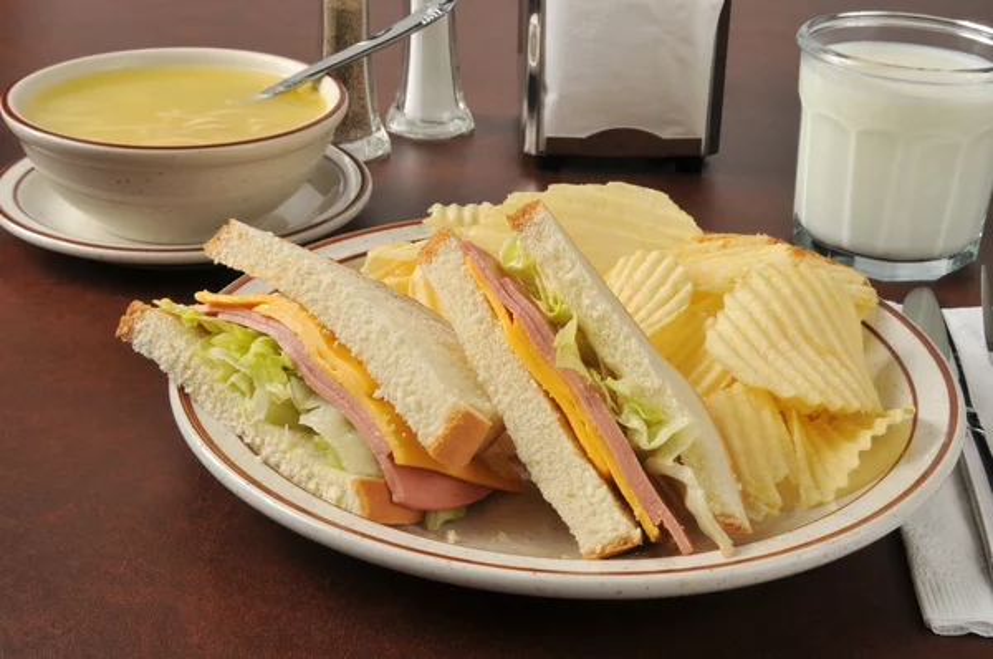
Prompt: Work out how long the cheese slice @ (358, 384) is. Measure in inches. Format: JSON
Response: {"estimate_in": 5.0}

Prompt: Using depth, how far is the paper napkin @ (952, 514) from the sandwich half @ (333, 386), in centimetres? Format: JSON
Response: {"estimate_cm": 22.0}

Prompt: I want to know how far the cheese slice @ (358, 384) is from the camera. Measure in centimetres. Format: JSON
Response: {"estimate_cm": 67.0}

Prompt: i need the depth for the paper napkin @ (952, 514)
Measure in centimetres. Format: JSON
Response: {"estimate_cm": 68.6}

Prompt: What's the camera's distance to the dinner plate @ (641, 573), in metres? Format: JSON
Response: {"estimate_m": 0.602}

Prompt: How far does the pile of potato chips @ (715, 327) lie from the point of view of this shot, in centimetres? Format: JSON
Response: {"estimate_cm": 71.1}

